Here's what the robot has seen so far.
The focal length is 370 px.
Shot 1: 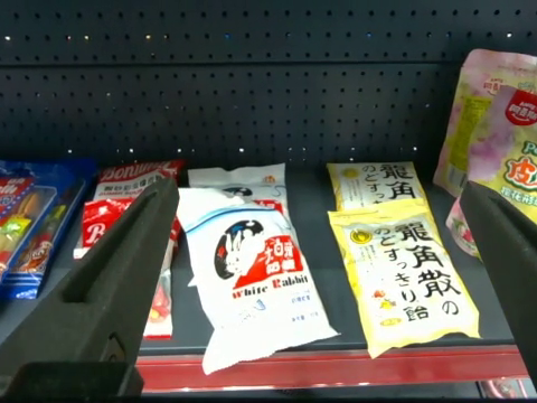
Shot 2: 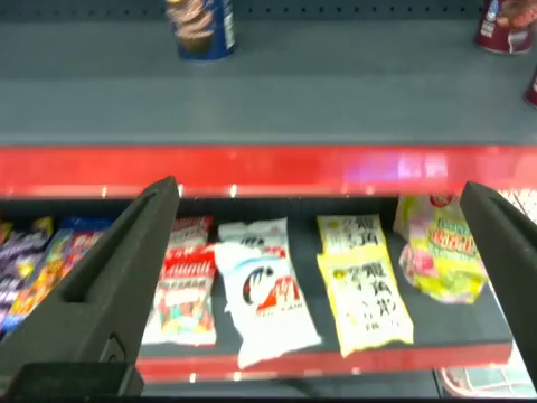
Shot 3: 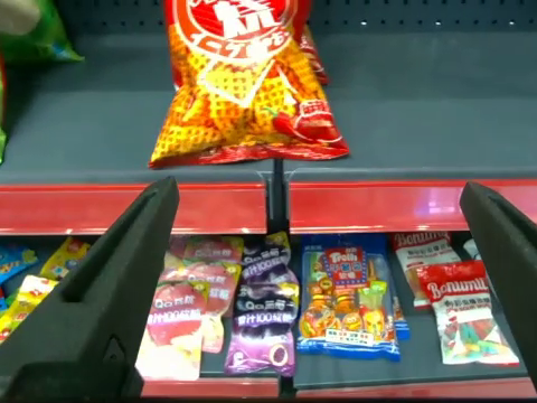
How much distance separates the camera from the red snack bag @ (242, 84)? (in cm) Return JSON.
{"result_cm": 21.9}
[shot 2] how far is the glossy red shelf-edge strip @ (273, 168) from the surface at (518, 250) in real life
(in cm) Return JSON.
{"result_cm": 18.3}
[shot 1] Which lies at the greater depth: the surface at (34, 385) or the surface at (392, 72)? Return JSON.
{"result": "surface at (392, 72)"}
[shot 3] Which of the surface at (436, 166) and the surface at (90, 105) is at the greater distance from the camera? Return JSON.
{"result": "surface at (90, 105)"}
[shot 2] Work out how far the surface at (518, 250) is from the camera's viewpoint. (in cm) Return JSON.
{"result_cm": 9.0}
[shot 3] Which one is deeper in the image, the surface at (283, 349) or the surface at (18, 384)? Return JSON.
{"result": "surface at (283, 349)"}
